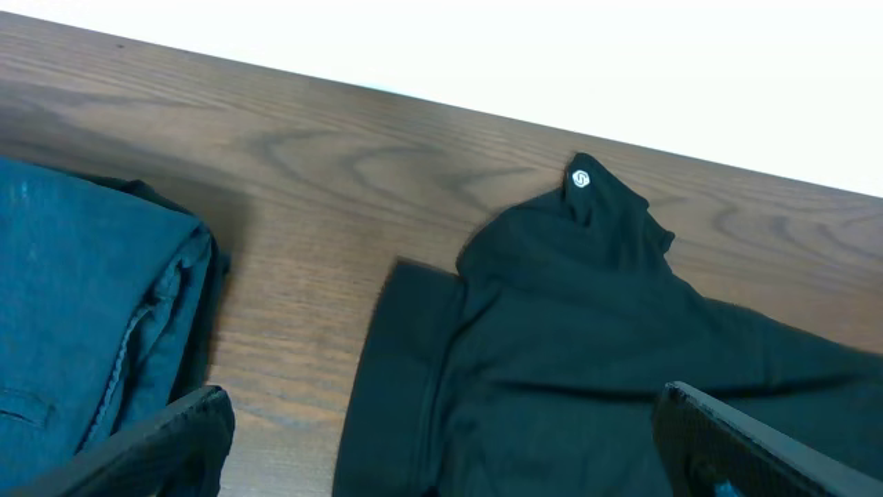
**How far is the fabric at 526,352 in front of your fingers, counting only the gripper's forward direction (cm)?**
26.9 cm

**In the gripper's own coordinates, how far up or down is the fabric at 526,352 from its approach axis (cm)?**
20.4 cm down

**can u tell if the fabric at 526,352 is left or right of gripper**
right

